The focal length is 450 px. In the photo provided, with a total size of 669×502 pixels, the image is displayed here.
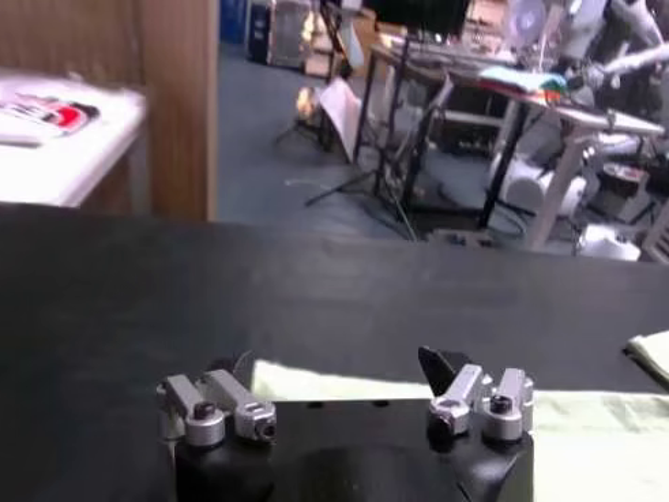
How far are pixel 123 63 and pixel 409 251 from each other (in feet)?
3.366

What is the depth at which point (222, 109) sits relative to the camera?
3871 mm

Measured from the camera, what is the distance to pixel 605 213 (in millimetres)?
3029

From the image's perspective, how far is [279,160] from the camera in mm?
3025

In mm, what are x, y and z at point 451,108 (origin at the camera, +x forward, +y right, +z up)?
(3774, 976, 1189)

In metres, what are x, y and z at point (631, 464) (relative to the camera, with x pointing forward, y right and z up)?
(0.292, 0.191, -0.137)

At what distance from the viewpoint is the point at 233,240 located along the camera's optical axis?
0.446 m

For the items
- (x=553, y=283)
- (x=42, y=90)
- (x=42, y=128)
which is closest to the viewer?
(x=553, y=283)

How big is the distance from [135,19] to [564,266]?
1120mm

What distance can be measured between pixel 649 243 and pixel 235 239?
4.977 feet

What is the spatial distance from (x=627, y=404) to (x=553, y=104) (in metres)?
1.457

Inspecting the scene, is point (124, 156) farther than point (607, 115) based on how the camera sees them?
No

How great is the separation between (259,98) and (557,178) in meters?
3.390

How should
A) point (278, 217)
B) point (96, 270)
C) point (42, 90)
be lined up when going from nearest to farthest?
point (96, 270) → point (42, 90) → point (278, 217)

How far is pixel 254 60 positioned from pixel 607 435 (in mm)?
6587

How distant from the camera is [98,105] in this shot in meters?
0.735

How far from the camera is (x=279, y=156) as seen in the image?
3.080 m

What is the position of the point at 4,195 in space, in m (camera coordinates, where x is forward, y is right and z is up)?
(0.464, -0.353, 0.059)

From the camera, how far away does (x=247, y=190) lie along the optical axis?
8.267 ft

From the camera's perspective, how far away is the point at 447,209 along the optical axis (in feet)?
8.589

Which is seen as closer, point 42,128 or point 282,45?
point 42,128

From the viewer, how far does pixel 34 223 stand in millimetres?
413

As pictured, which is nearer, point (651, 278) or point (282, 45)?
point (651, 278)
